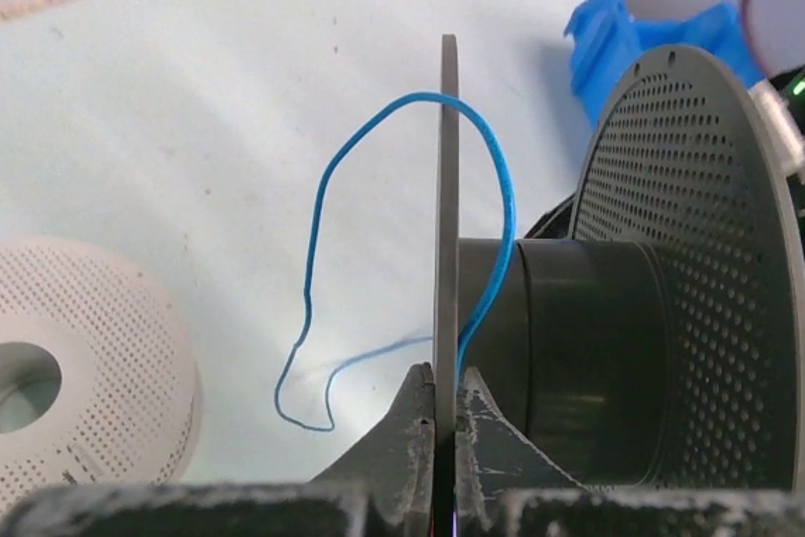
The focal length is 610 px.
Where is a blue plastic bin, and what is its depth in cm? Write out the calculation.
Location: (610, 34)
Opposite edges: (571, 63), (739, 21)
Apparent size = √((739 − 571)² + (63 − 21)²) = 173 px
True size ≈ 17.9 cm
Depth = focal length × true size ÷ apparent size = 610 × 17.9 ÷ 173 = 63.1 cm
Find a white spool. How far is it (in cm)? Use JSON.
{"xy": [3, 314], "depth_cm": 35.8}
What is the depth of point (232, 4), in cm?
61.4
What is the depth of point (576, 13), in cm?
65.6
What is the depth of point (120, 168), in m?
0.496
